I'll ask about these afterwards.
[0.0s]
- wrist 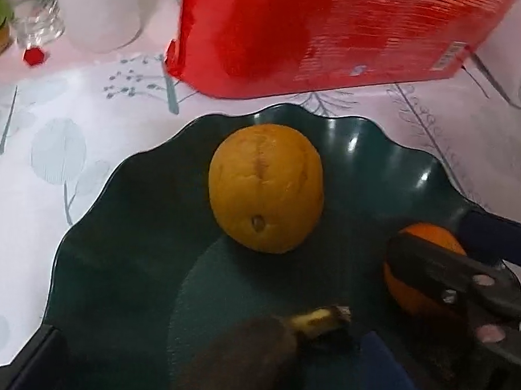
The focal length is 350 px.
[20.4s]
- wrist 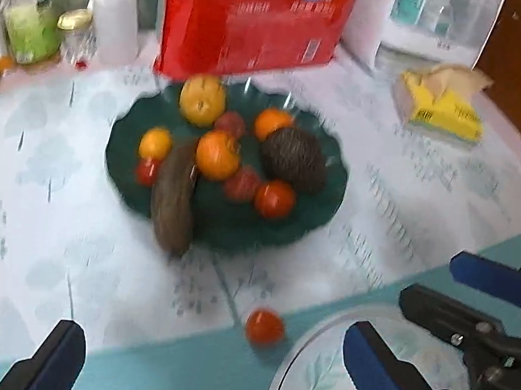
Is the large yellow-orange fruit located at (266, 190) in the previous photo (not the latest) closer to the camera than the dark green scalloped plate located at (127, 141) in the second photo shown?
Yep.
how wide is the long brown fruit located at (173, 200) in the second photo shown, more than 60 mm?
Nope.
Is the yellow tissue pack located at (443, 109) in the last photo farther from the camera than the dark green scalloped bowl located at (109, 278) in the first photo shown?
Yep.
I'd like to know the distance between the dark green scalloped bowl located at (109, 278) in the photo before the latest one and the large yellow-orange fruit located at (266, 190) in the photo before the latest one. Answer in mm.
74
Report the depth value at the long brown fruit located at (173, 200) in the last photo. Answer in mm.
258
